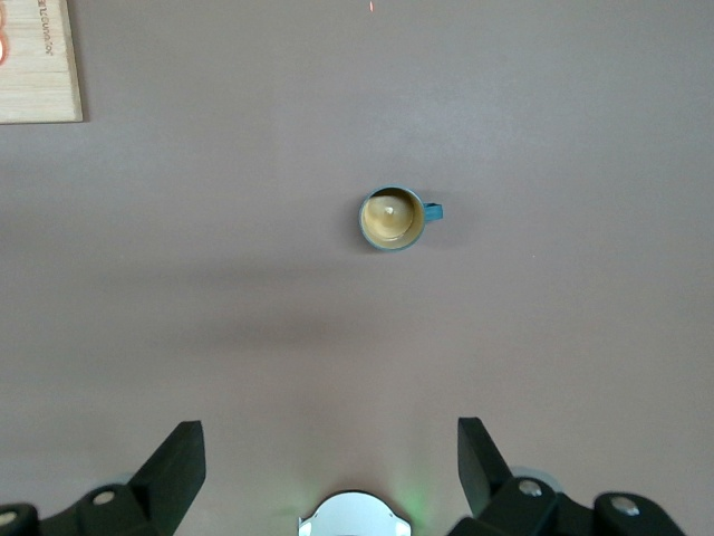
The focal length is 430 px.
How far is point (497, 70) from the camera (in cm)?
58.1
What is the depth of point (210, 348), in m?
0.678
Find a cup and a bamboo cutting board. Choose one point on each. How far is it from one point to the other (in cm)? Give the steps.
Cup: at (395, 217), depth ≈ 62.3 cm
Bamboo cutting board: at (38, 72), depth ≈ 59.8 cm
Offset across the image ≈ 53.9 cm
Depth offset = 62.3 − 59.8 = 2.5 cm
Total distance = √(offset across the image² + depth offset²) = √(53.9² + 2.5²) = 54.0 cm
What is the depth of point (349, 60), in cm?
58.8
